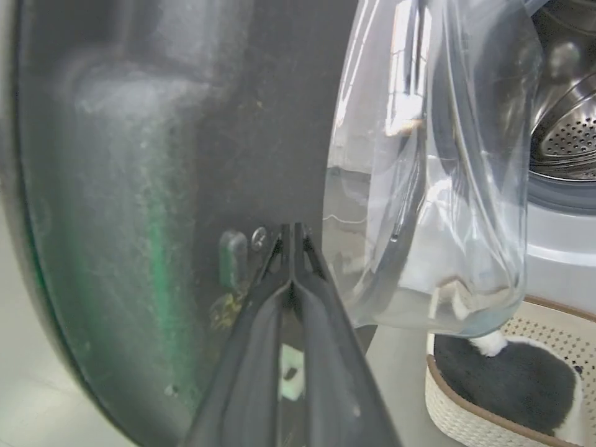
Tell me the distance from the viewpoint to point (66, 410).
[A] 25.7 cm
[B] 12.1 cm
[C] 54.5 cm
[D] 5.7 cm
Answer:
C
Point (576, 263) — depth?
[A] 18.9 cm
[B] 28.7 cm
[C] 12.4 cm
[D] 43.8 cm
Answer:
D
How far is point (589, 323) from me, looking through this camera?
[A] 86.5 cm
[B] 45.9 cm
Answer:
B
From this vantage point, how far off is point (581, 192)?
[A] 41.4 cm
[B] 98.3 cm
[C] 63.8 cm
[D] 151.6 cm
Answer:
A
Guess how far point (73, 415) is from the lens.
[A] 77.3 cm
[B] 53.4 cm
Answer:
B
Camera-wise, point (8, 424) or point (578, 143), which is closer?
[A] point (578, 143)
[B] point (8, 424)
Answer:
B
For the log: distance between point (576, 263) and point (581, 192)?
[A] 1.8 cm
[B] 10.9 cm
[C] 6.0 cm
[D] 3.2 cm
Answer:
B
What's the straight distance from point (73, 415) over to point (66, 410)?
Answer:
2.5 cm
